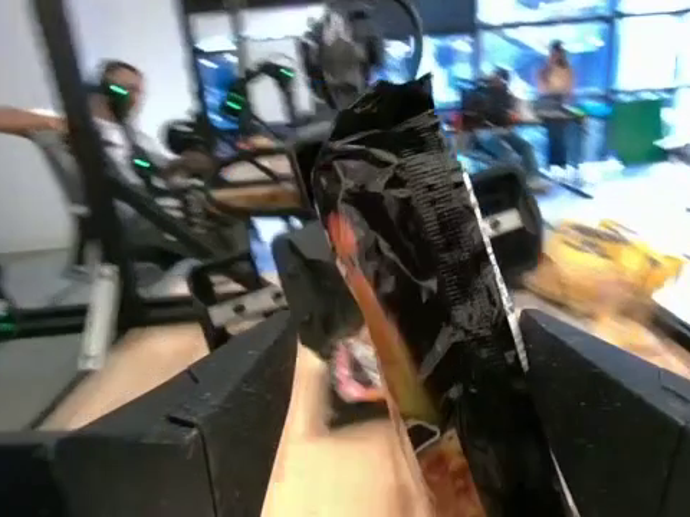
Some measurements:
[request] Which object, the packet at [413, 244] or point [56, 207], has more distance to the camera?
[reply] Probably point [56, 207].
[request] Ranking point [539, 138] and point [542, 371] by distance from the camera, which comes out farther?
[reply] The more distant is point [539, 138].
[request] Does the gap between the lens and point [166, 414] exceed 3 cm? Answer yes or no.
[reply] yes
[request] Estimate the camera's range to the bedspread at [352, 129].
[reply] I can't spot any bedspread.
